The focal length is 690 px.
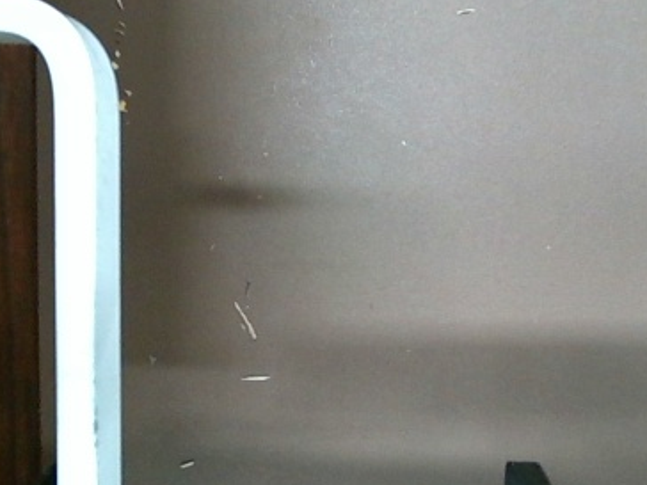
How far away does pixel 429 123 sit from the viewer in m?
0.265

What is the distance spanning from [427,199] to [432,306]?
0.042 meters

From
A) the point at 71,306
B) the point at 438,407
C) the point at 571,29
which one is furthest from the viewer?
the point at 438,407

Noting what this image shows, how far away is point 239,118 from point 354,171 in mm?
51

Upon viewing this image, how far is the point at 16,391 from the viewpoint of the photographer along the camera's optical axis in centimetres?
18.9

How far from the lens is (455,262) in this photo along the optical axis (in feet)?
0.881

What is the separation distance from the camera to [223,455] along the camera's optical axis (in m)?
0.288

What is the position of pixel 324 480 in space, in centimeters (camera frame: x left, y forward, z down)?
(-0.1, 28.4, 9.7)

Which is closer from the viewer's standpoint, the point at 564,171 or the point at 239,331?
the point at 564,171

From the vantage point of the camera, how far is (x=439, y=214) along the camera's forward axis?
0.268 metres

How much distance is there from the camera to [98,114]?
0.398 ft

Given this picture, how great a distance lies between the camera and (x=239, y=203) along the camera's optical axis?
27.8cm

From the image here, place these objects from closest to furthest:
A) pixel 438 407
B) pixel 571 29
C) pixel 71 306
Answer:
pixel 71 306
pixel 571 29
pixel 438 407

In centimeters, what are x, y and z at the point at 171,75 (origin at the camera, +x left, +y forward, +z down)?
(6.1, 27.6, -6.7)

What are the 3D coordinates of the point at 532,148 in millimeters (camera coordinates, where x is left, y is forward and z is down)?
(-80, 260, -36)

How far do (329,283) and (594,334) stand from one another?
10.5 centimetres

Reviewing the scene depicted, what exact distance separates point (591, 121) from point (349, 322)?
12.1 cm

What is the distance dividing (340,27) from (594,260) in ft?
0.437

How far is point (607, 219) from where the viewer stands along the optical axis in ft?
0.850

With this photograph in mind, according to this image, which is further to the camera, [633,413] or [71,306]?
[633,413]

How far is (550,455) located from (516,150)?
121 mm

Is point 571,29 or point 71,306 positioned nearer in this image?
point 71,306

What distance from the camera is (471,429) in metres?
0.274
